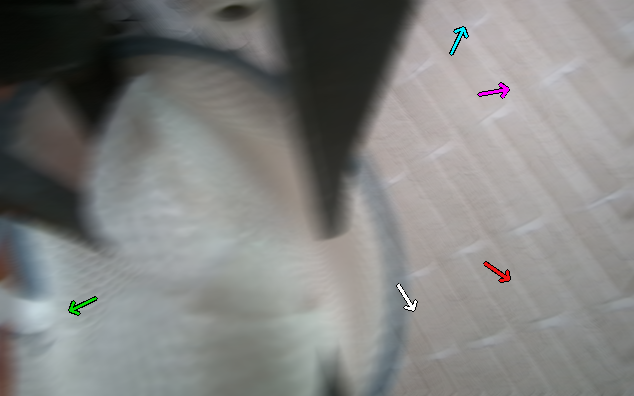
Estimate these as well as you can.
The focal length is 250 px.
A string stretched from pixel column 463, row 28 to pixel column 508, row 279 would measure 16 in.
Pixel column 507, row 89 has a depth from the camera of 17 in.
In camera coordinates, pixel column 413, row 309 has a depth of 20 in.
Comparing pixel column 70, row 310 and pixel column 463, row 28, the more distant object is pixel column 463, row 28.
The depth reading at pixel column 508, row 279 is 17 in.
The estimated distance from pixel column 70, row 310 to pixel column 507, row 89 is 22 in.
